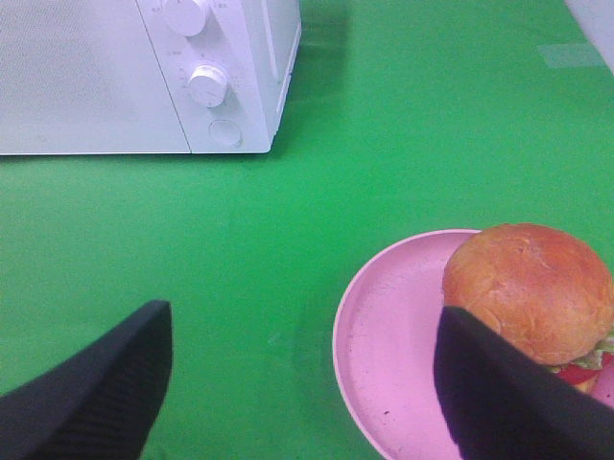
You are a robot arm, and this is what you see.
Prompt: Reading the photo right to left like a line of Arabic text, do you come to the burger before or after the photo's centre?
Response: Before

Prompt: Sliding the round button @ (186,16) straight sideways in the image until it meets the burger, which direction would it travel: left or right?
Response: Right

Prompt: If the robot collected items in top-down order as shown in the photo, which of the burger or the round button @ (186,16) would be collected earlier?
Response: The round button

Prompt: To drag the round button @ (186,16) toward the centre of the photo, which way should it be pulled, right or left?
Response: Right

